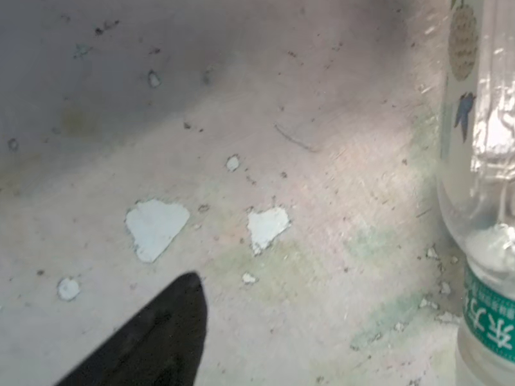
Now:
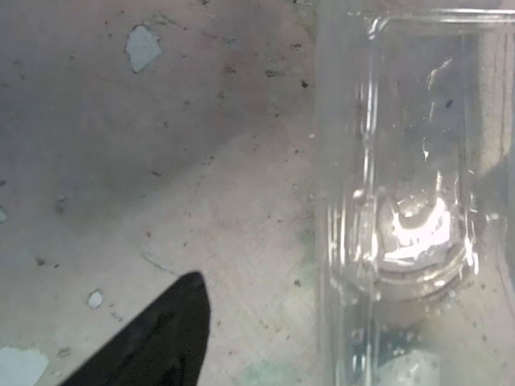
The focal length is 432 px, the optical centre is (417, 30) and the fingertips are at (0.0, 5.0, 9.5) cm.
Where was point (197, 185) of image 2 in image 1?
[326, 68]
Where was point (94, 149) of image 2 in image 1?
[240, 27]
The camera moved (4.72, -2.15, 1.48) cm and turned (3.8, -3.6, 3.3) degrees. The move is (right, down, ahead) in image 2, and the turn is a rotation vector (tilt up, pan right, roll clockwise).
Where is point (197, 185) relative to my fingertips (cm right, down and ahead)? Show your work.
Same point in image 1: (326, 68)
Lens distortion: small
Without the rotation = (326, 68) rotated by (-3.8, 3.6, -3.3) degrees = (357, 101)
Shift in x = 357 - 197 = 160 px
Pixels from centre = 357 - 417 = -60 px
Depth = (focal length * move right - pixels from centre * move ahead) / shift = (432 * 4.72 - (-60) * 1.48) / 160 = (2039.04 - (-88.8)) / 160 = 2127.84 / 160 = 13.3 cm
Right of the camera ≈ -6.7 cm
Down from the camera ≈ 4.4 cm
From the fingertips = (right, down, depth) - fingertips = (-6.7, 4.4, 13.3) - (0.0, 5.0, 9.5) = (-6.7, -0.6, 3.8) cm
Is that point where the fingertips would close? no
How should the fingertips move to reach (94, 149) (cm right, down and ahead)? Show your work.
Same point in image 1: (240, 27)
Lens distortion: small
Without the rotation = (240, 27) rotated by (-3.8, 3.6, -3.3) degrees = (271, 65)
Shift in x = 271 - 94 = 177 px
Pixels from centre = 271 - 417 = -146 px
Depth = (focal length * move right - pixels from centre * move ahead) / shift = (432 * 4.72 - (-146) * 1.48) / 177 = (2039.04 - (-216.08)) / 177 = 2255.12 / 177 = 12.7 cm
Right of the camera ≈ -9.5 cm
Down from the camera ≈ 3.2 cm
From the fingertips = (right, down, depth) - fingertips = (-9.5, 3.2, 12.7) - (0.0, 5.0, 9.5) = (-9.5, -1.8, 3.2) cm
Is that point where the fingertips would close? no
